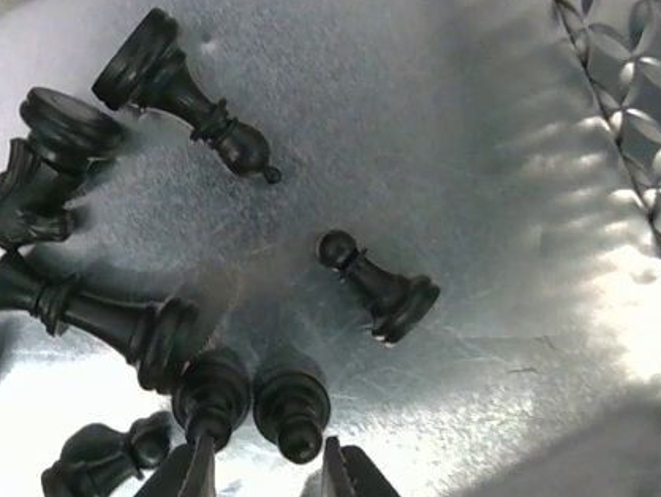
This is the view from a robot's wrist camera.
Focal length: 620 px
Relative to the camera, the spot at pixel x=513, y=255 sits at a depth of 0.13 meters.
The spot at pixel x=552, y=455 has a depth from the camera of 0.14 meters.
In this image, the depth of the spot at pixel x=188, y=315 is roughly 0.11 meters.
The estimated depth of the spot at pixel x=201, y=102 from the camera is 0.11 meters.
Straight-line distance, the spot at pixel x=188, y=315 to the spot at pixel x=513, y=255: 0.07 meters.
Going straight from the spot at pixel x=207, y=176 to the spot at pixel x=655, y=447 covers 0.11 meters.
The distance from the spot at pixel x=201, y=102 to the spot at pixel x=552, y=455 is 0.10 meters.
The depth at the spot at pixel x=655, y=447 is 0.14 meters.
